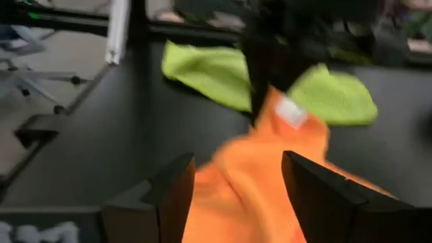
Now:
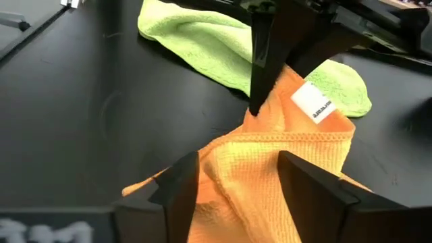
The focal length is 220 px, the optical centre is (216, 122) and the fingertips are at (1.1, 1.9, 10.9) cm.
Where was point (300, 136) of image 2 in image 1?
[286, 139]
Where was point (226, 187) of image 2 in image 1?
[233, 181]
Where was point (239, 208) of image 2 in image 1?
[245, 196]
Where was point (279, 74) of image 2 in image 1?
[266, 93]
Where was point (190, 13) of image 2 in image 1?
[202, 53]
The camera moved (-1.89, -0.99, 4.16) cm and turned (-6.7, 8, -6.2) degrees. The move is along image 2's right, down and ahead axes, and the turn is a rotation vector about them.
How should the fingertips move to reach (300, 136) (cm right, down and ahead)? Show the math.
Same point in image 1: (286, 139)
Lens distortion: small
Corrected for the turn = (286, 139) rotated by (6.7, -8, 6.2) degrees = (252, 119)
Parallax in x = 252 - 300 = -48 px
Pixels from centre = 252 - 216 = 36 px
Depth = (focal length × move right - pixels from centre × move ahead) / parallax = (220 × (-1.89) - 36 × 4.16) / (-48) = (-415.8 - 149.76) / (-48) = -565.56 / (-48) = 11.8 cm
Right of the camera = (x - centre x) × depth / focal length = (300 - 216) × 11.8 / 220 = 4.5 cm
Down from the camera = (y - centre y) × depth / focal length = (136 - 122) × 11.8 / 220 = 0.8 cm
Offset = (right, down, depth) - fingertips = (4.5, 0.8, 11.8) - (1.1, 1.9, 10.9) = (3.4, -1.1, 0.9) cm
Between the fingers? maybe
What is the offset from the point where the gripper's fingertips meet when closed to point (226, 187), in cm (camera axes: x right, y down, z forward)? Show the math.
Same point in image 1: (233, 181)
Lens distortion: small
Corrected for the turn = (233, 181) rotated by (6.7, -8, 6.2) degrees = (197, 154)
Parallax in y = 154 - 187 = -33 px
Pixels from centre = 154 - 122 = 32 px
Depth = (focal length × move down - pixels from centre × move ahead) / parallax = (220 × (-0.99) - 32 × 4.16) / (-33) = (-217.8 - 133.12) / (-33) = -350.92 / (-33) = 10.6 cm
Right of the camera = (x - centre x) × depth / focal length = (226 - 216) × 10.6 / 220 = 0.5 cm
Down from the camera = (y - centre y) × depth / focal length = (187 - 122) × 10.6 / 220 = 3.1 cm
Offset = (right, down, depth) - fingertips = (0.5, 3.1, 10.6) - (1.1, 1.9, 10.9) = (-0.6, 1.2, -0.3) cm
Between the fingers? maybe
